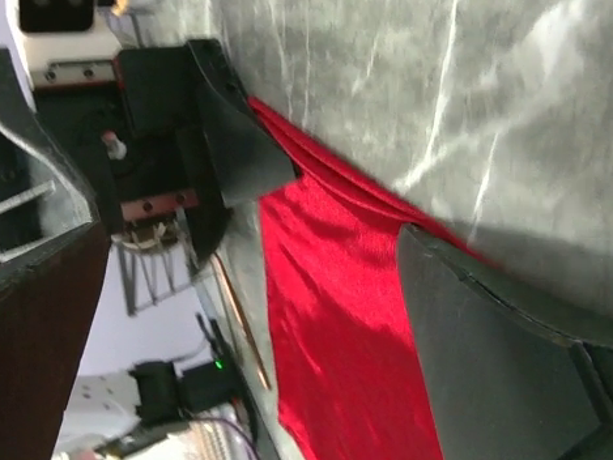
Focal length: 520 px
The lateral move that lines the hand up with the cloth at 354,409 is 4.5cm right.
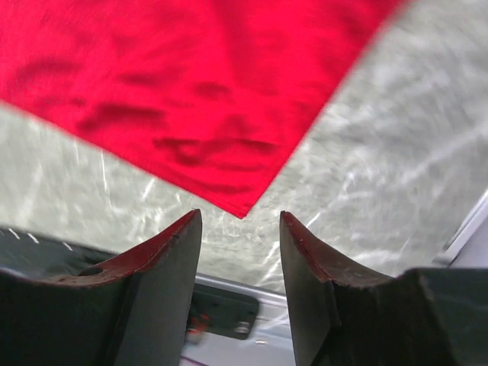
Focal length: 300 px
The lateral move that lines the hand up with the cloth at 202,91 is 3.0cm left.
